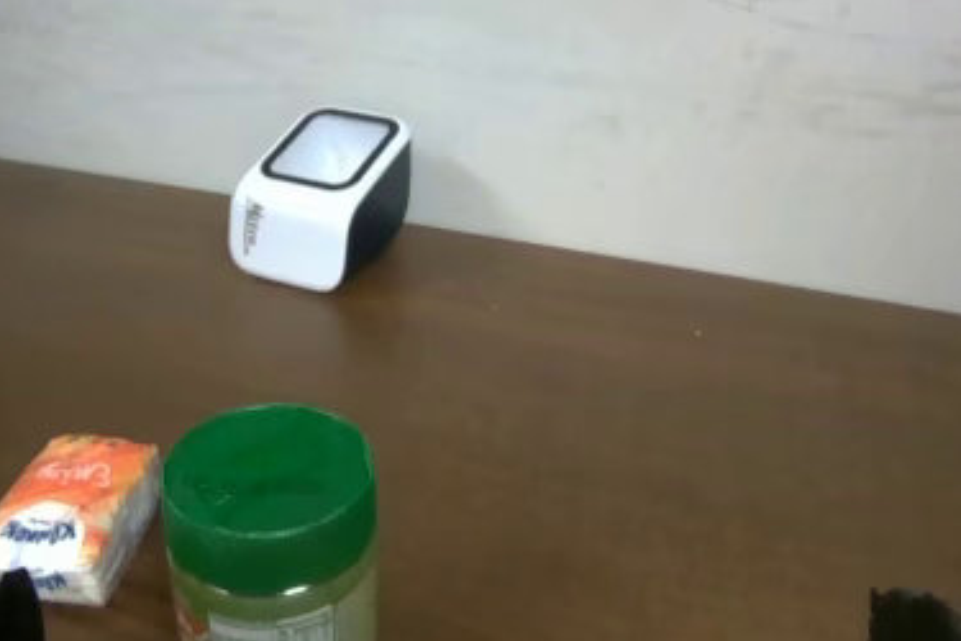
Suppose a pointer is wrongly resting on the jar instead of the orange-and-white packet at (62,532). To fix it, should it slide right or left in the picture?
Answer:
left
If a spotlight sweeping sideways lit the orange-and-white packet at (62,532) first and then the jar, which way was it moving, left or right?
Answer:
right
